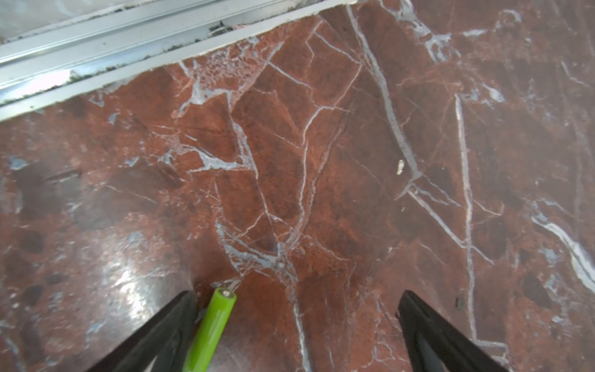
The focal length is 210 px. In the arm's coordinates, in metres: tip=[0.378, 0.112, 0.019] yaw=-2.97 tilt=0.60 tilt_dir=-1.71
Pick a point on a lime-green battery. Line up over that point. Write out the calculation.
Lime-green battery: pixel (199, 355)
Going straight down, the gripper lands at: (289, 294)
Gap right in the image: about -0.041 m
Gap up in the image: about -0.019 m
Image right, in the arm's axes = (cos(yaw), sin(yaw)) = (cos(-2.97), sin(-2.97)) = (-0.985, -0.171)
Image up, in the arm's axes = (-sin(yaw), cos(yaw)) = (0.171, -0.985)
Move = gap right * image right + gap up * image up = -0.041 * (-0.985, -0.171) + (-0.019) * (0.171, -0.985) = (0.037, 0.026) m
New position = tip + move = (0.378, 0.112) + (0.037, 0.026) = (0.415, 0.138) m
Length of the move = sqrt(0.037^2 + 0.026^2) = 0.045 m
Already lined up (within 0.02 m)? 0.045 >= 0.02, so no
